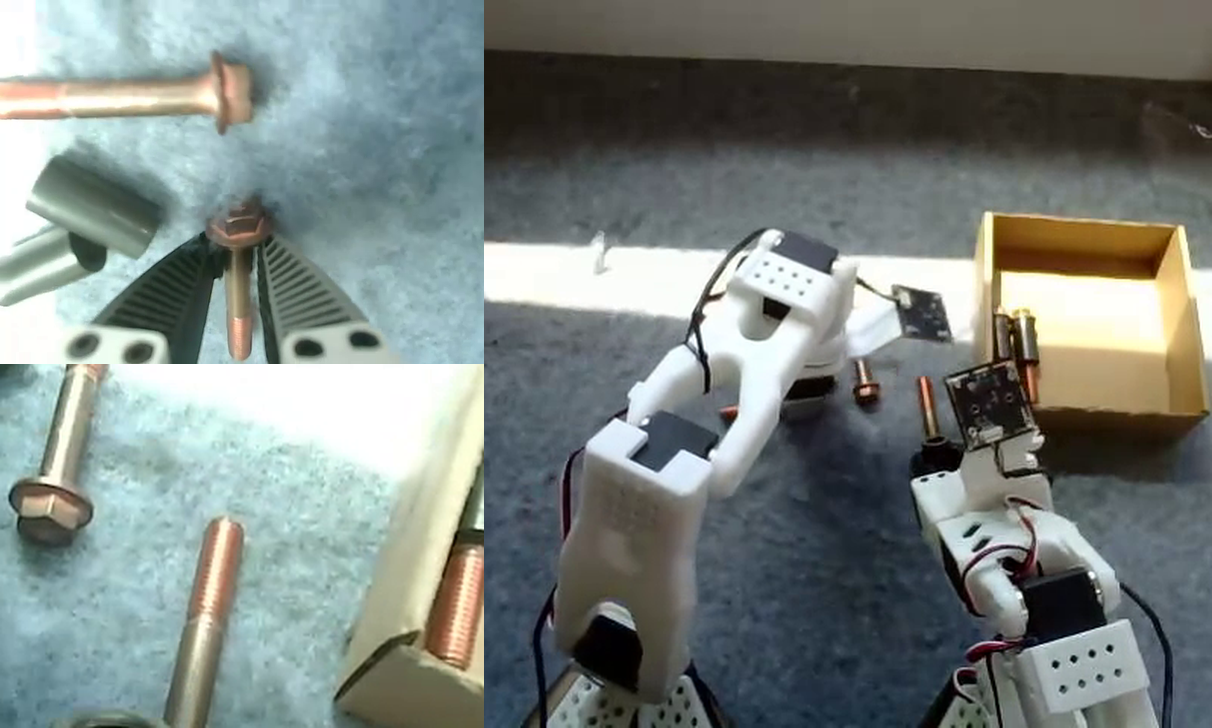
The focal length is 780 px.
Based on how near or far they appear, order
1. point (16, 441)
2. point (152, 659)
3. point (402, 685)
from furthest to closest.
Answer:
point (16, 441) > point (152, 659) > point (402, 685)

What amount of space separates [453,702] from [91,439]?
0.366 ft

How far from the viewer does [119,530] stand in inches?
7.68

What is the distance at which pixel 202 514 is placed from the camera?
20.0cm

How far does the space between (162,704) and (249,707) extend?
2.0 cm

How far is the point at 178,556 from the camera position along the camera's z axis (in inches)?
7.66

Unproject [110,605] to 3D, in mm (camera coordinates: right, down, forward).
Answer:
(-31, 14, 186)

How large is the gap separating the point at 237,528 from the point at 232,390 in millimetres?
44

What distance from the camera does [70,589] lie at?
7.34 inches

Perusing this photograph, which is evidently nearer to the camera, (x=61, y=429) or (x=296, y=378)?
(x=61, y=429)

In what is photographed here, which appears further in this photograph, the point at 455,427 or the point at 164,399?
the point at 164,399

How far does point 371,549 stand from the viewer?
0.202m

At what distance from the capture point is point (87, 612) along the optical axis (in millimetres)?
185

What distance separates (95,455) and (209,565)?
0.044 meters

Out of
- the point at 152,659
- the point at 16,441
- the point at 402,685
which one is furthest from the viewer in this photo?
the point at 16,441

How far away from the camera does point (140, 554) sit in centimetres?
19.3

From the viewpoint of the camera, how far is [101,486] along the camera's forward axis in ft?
0.655

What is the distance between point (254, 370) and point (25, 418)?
6.3 centimetres

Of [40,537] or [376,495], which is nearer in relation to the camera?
[40,537]

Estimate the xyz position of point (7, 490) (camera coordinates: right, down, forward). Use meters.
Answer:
(-0.059, -0.014, 0.196)

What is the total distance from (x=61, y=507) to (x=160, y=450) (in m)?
0.036

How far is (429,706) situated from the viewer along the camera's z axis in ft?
0.516

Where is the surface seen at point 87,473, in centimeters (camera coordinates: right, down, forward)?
(-3.9, -1.9, 20.1)
